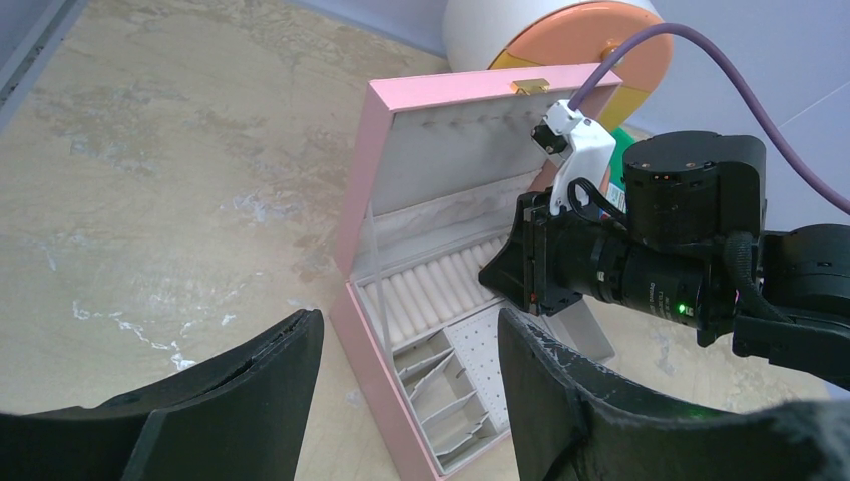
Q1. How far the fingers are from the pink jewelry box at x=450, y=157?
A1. about 20.8 centimeters

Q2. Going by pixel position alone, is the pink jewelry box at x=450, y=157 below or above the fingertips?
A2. above

